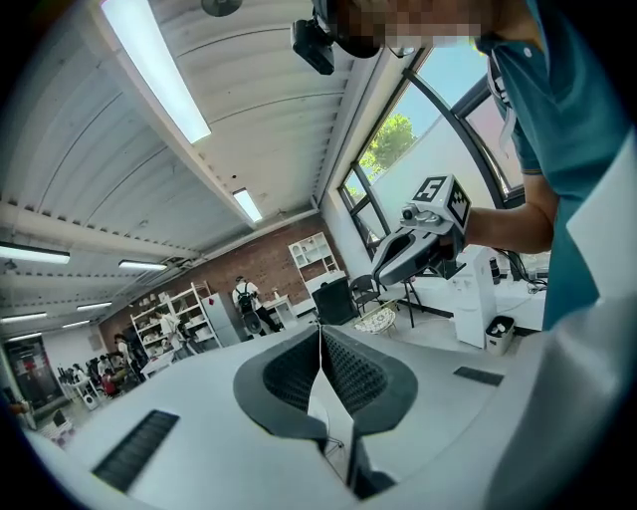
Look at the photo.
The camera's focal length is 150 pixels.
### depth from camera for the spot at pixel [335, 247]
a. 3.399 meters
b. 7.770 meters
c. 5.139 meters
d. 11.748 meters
c

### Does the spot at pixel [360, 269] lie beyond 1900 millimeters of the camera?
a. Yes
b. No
a

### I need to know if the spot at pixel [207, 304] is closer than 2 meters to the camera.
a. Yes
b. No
b

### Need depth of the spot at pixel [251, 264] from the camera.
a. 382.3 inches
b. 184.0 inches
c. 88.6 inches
b

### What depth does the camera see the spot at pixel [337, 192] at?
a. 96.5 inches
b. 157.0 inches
b

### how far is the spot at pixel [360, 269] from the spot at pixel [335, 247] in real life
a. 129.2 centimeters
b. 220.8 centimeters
a

